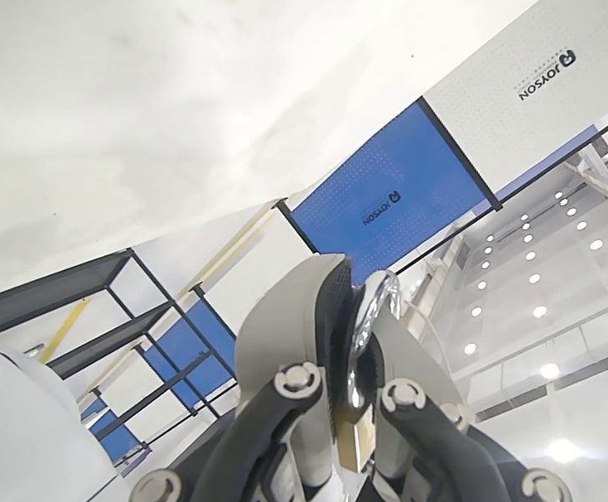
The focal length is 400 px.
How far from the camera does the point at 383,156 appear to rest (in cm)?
327.4

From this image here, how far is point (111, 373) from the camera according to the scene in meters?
5.674

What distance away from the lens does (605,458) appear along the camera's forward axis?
5892mm

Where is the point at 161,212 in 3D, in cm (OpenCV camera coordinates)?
(-11.5, -3.0, 34.4)

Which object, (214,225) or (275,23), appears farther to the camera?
(214,225)

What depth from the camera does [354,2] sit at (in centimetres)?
22.1

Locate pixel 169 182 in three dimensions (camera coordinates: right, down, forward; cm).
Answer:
(-9.3, -4.7, 29.7)

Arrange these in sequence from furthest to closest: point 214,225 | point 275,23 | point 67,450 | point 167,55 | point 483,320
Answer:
point 483,320
point 214,225
point 67,450
point 275,23
point 167,55

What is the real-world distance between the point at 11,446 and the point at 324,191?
3.317 metres

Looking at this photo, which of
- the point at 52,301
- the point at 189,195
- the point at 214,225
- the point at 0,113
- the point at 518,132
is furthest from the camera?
the point at 214,225

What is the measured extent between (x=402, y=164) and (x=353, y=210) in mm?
579

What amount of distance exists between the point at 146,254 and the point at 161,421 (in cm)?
397.1

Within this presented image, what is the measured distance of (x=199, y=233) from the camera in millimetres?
3188

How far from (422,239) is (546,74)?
144.8 cm

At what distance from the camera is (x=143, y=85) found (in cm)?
18.2

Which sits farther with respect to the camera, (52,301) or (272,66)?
(52,301)

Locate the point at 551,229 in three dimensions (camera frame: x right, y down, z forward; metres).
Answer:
(6.960, -0.682, 10.430)

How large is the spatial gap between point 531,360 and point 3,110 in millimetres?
10152

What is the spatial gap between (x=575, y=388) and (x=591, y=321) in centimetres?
167.2

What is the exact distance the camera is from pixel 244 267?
4.504 m

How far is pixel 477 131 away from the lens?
285.8 cm

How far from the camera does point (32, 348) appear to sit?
9.519 feet

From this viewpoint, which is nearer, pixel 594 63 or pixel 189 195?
pixel 189 195
